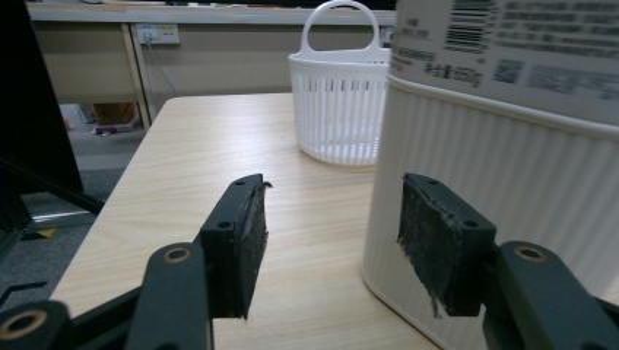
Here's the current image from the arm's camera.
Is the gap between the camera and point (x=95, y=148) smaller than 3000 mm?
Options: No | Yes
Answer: Yes
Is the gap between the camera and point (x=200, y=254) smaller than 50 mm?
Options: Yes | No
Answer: No
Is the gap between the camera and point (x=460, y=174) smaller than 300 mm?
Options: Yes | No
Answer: Yes
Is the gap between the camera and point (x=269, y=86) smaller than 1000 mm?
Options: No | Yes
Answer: No
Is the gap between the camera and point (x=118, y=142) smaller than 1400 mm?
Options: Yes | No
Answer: No
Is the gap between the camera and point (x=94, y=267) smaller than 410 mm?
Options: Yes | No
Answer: Yes
